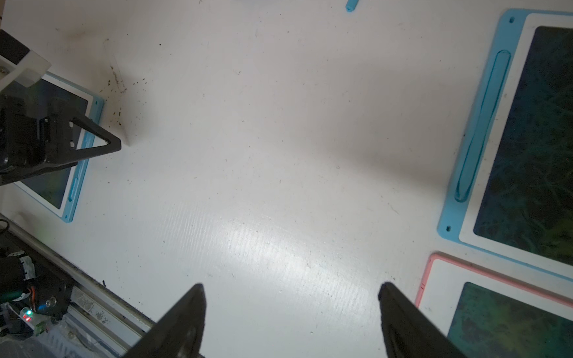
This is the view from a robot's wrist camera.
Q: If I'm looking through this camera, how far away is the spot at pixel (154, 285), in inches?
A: 11.4 inches.
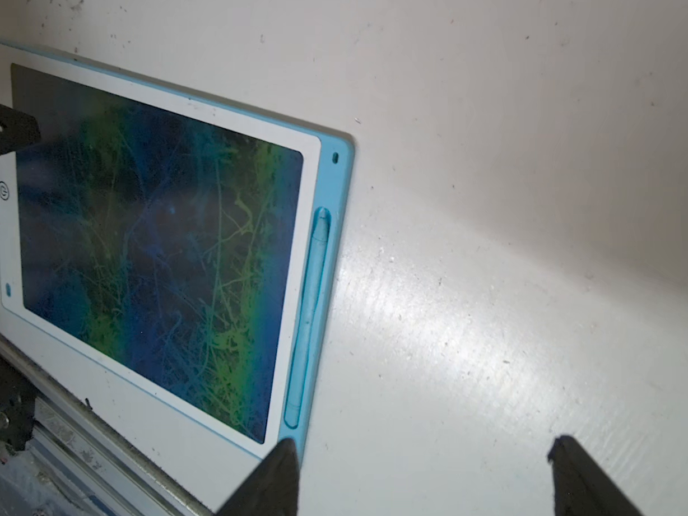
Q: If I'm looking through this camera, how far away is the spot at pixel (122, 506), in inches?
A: 13.0 inches.
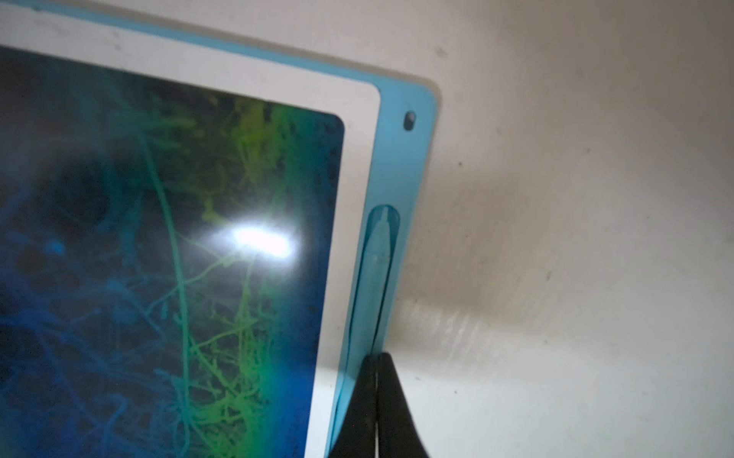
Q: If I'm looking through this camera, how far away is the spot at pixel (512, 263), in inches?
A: 3.6 inches.
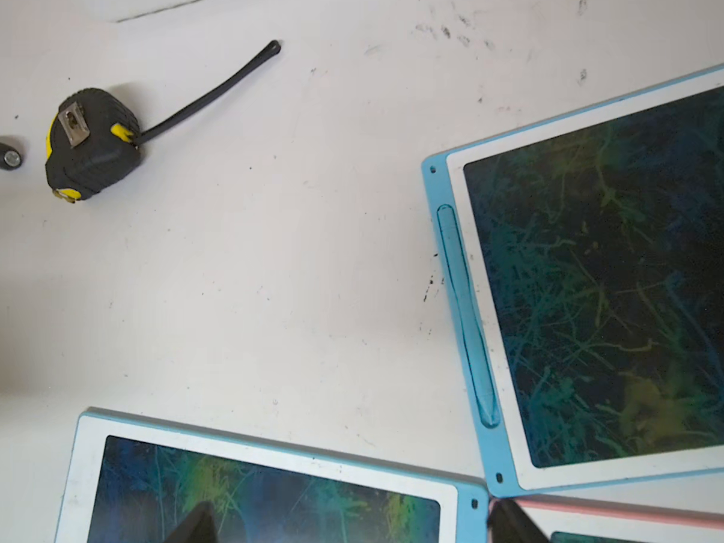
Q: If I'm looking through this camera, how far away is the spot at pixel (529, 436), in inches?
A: 8.4 inches.
